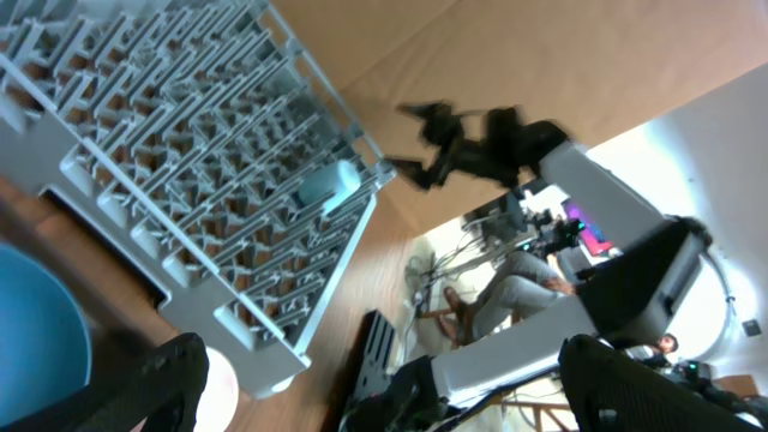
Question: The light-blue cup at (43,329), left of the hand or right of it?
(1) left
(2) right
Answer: (1)

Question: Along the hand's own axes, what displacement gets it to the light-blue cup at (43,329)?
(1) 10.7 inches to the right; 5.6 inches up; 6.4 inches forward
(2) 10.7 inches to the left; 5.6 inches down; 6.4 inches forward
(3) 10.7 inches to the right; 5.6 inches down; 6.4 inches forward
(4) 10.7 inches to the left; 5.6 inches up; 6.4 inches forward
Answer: (2)

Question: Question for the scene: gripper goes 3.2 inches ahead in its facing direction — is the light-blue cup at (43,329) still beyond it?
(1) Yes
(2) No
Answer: (1)

